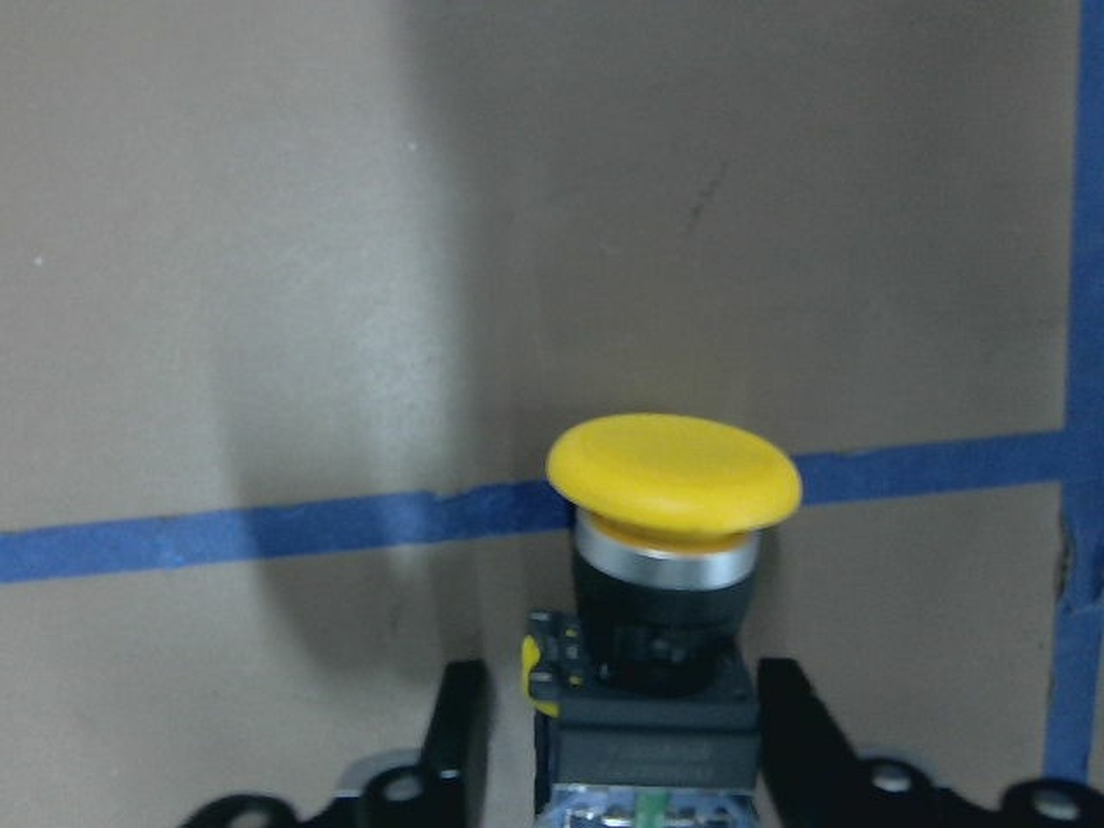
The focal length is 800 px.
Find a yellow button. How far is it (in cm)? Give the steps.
Location: (661, 475)
Endpoints: (547, 464), (799, 491)
Span in the image = √((799 − 547)² + (491 − 464)²) = 253 px
Physical span ≈ 4.5 cm
Distance from the camera = focal length × physical span ÷ span in the image = 800 × 4.5 ÷ 253 = 14.2 cm
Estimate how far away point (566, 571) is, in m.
0.161
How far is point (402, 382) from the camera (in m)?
0.157
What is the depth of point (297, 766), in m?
0.176
